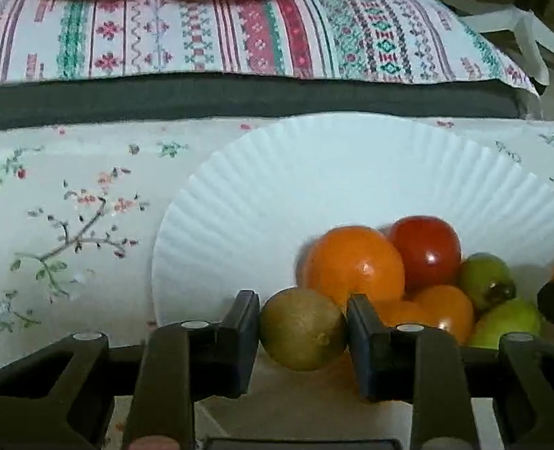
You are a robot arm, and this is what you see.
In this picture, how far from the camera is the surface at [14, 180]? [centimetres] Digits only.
23.7
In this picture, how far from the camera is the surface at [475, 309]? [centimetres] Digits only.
19.5
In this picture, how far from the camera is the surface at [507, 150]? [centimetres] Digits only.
34.0
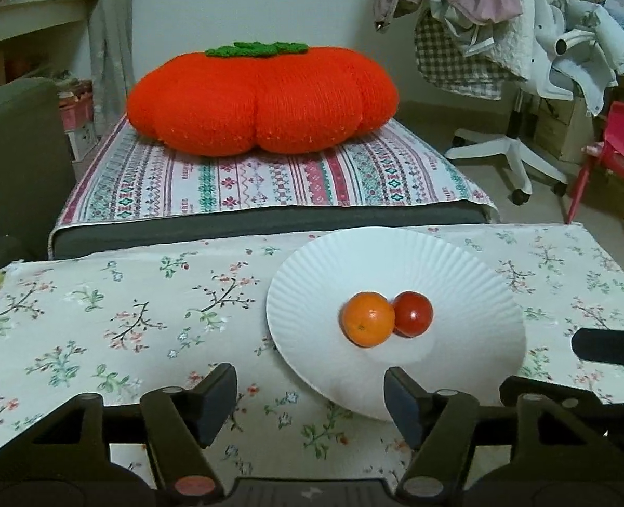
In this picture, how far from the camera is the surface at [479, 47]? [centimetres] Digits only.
88.5
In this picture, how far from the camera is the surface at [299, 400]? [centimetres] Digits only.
26.3
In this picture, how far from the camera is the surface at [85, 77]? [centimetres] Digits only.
143.0
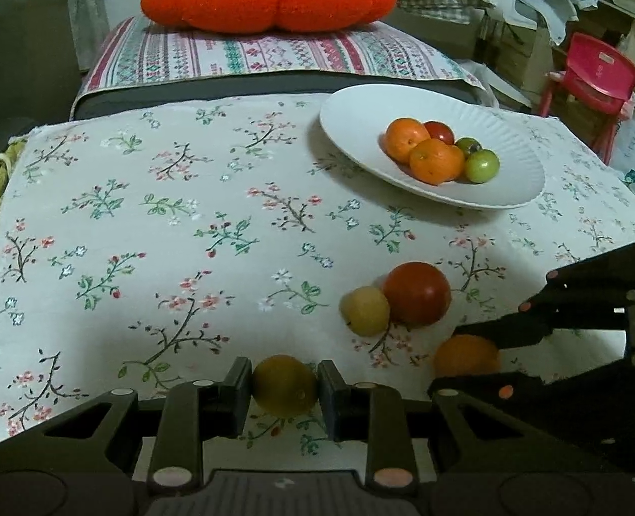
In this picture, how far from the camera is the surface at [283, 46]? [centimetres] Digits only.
40.6
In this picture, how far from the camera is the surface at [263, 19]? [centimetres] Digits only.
37.7
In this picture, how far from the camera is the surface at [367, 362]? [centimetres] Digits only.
19.5
